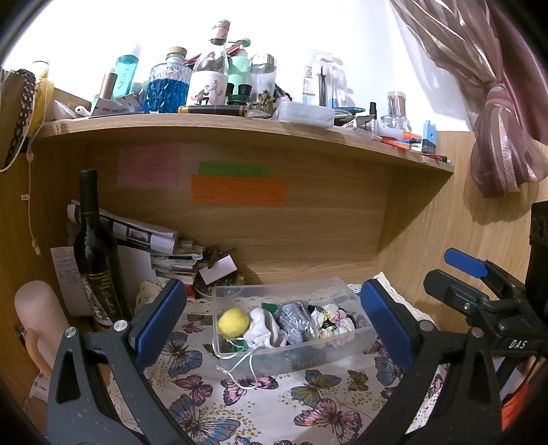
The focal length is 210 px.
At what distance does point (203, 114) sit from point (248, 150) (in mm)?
238

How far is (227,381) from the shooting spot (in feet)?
0.753

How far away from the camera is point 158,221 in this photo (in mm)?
419

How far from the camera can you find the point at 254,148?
43.2 centimetres

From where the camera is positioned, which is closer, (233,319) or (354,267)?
(233,319)

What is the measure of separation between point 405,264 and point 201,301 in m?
0.512

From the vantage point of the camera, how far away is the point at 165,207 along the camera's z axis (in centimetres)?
41.6

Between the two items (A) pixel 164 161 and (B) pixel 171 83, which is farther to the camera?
(A) pixel 164 161

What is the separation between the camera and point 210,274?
1.323 feet

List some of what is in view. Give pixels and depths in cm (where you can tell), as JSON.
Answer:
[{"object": "cluttered shelf", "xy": [239, 124], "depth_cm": 21.1}, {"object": "white cloth pouch", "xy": [264, 327], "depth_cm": 26.3}, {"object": "dark wine bottle", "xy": [94, 253], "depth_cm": 20.0}, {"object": "floral scrunchie", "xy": [330, 320], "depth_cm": 32.9}, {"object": "clear plastic box", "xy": [360, 337]}, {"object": "grey glittery scrunchie", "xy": [294, 321], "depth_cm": 30.3}]

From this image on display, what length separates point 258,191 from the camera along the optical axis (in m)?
0.463

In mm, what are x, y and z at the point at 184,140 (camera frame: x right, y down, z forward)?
(-166, -151, 347)

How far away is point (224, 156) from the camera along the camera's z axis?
16.59 inches

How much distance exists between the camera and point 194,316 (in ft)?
1.168

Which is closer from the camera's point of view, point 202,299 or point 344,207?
point 202,299

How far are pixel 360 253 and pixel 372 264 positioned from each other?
77 mm

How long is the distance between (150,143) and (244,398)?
1.595 ft

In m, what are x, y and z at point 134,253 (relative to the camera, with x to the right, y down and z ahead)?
(-0.233, 0.053, 0.293)
